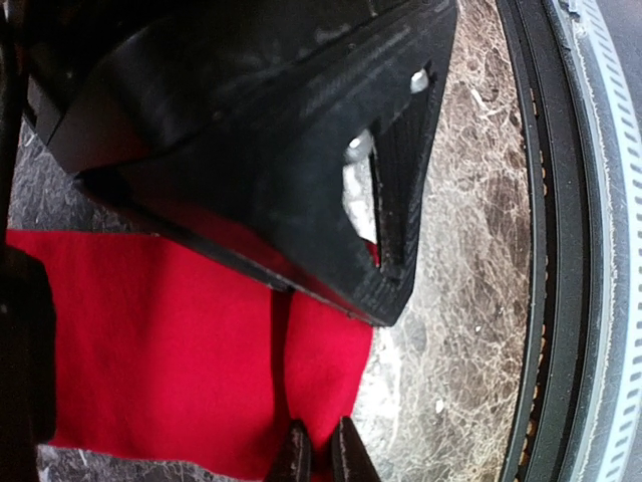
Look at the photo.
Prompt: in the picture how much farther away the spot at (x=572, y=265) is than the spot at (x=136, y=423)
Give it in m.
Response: Depth difference is 0.041 m.

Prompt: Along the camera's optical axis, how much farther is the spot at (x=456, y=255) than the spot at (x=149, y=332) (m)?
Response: Just about 0.028 m.

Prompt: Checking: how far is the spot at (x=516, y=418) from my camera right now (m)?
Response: It's about 0.122 m away.

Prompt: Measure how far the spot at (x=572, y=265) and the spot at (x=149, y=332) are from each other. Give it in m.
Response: About 0.182 m.

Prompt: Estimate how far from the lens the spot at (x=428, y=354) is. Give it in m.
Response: Around 0.119 m.

